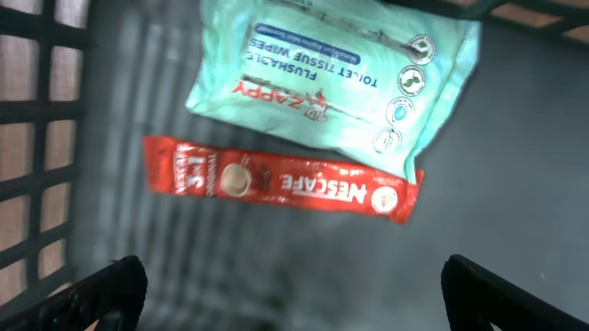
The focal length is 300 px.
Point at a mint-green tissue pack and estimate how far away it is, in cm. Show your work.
Pixel: (334, 74)
Edge pixels: (203, 51), (453, 104)
Span in pixels = √((453 - 203)² + (104 - 51)²) = 256 px
Actual span ≈ 12.9 cm
Depth = focal length · actual span / span in pixels = 300 · 12.9 / 256 = 15.1 cm
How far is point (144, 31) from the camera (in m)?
0.161
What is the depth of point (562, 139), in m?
0.165
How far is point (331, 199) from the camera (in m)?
0.171
